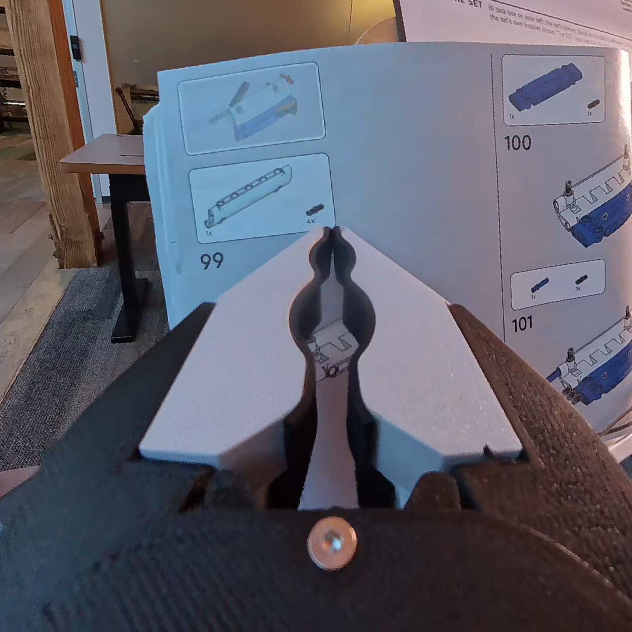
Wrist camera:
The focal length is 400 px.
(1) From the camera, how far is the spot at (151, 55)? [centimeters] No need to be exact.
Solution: Around 290 centimeters.
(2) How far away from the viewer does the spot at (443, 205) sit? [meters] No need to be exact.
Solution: Around 0.16 meters.
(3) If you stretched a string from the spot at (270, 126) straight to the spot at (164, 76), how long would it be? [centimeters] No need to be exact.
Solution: Around 4 centimeters.
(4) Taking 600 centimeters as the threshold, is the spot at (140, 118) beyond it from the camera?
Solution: Nope.
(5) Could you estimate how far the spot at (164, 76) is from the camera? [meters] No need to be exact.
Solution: Around 0.14 meters.
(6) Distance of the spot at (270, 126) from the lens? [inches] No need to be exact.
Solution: Around 6 inches.
